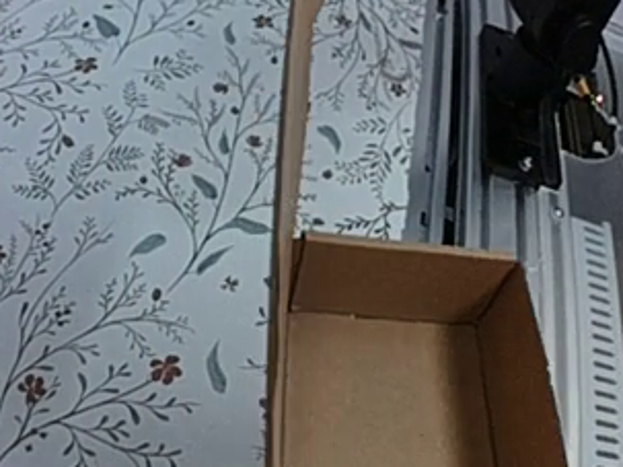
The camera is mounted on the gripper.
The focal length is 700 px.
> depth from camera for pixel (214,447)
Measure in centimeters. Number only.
36.0
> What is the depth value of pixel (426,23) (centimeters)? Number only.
65.5
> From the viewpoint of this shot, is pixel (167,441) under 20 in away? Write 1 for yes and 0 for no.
1
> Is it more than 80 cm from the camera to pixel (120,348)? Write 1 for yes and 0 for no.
0
